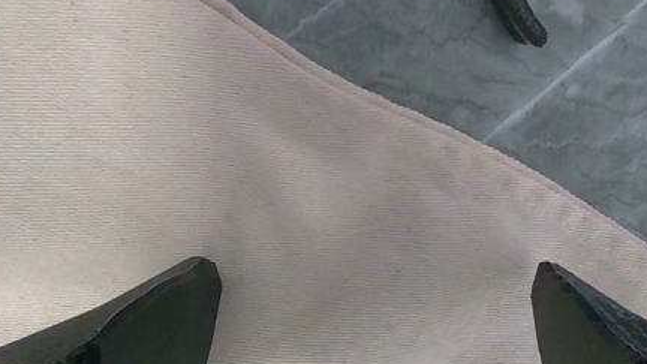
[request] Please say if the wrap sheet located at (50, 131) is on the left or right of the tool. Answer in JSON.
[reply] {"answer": "left"}
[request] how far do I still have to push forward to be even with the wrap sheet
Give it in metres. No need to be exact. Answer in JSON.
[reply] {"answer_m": 0.02}
